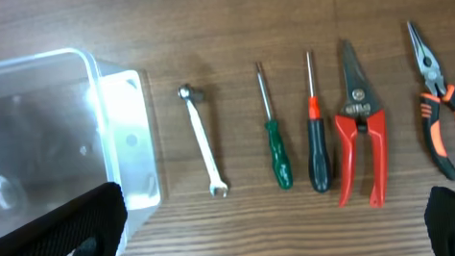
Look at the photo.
[request] Where in the image do you see the wrench, and how far from the camera (in centimeters)?
[reply] 203,140, 33.4 centimetres
[request] Find any cutters and give the pixel.
[reply] 359,127
